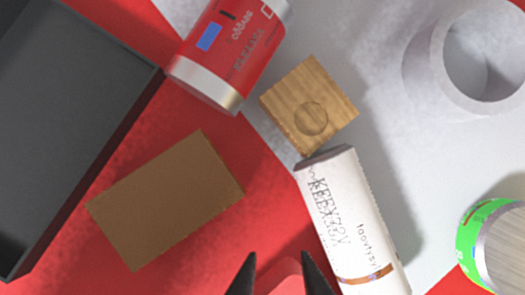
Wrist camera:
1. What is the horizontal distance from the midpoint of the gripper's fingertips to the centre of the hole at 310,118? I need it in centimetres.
9
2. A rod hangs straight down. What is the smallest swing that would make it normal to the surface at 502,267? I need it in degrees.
0
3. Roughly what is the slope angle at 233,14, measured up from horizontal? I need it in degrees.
6
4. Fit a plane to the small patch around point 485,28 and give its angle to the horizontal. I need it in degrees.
90
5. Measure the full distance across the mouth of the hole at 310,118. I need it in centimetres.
3
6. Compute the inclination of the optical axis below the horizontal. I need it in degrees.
87
